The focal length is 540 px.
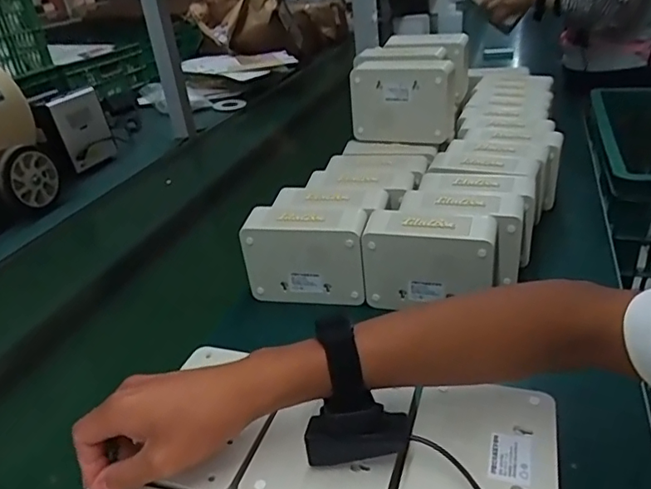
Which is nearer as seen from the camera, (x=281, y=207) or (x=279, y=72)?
(x=281, y=207)

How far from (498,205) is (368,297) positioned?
0.176 metres

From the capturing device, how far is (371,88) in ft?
2.423

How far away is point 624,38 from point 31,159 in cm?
120.6

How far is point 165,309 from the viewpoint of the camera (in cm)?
119.1

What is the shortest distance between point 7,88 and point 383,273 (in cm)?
72.4

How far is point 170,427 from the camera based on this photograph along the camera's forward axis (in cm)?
34.7

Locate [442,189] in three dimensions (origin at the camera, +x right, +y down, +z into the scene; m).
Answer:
(0.136, -0.064, 0.622)

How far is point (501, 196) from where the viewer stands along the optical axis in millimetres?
599

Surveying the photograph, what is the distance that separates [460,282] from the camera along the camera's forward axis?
1.847 ft

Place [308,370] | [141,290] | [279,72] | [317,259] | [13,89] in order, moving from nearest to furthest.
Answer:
[308,370] < [317,259] < [13,89] < [141,290] < [279,72]

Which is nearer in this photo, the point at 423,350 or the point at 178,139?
the point at 423,350

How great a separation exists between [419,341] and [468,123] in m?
0.540

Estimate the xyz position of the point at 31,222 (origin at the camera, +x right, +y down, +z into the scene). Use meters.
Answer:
(-0.495, -0.037, 0.929)

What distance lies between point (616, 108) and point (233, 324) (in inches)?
36.75

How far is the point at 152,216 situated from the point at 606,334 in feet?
3.198

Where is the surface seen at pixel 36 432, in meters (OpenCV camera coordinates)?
(-0.544, 0.355, 1.023)

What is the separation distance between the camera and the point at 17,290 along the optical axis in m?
1.050

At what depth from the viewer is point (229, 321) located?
49.85 inches

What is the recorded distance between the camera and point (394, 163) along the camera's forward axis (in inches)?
27.76

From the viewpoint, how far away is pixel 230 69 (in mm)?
1435

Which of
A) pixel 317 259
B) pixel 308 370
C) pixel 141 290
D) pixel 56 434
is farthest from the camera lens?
pixel 141 290
